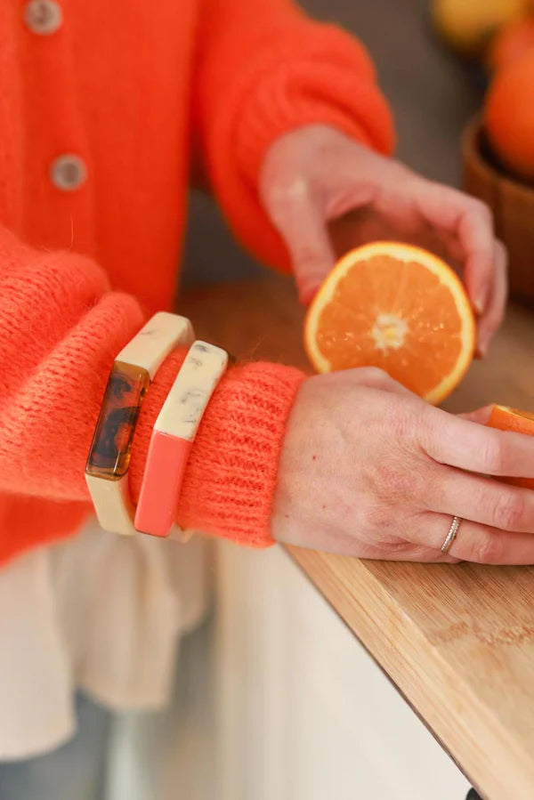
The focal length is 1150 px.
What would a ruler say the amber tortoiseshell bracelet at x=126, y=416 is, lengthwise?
7.9 centimetres
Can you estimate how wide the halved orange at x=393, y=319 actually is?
6.9 centimetres
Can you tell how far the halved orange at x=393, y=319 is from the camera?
48.2 centimetres
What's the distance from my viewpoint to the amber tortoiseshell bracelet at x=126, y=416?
41.1 centimetres
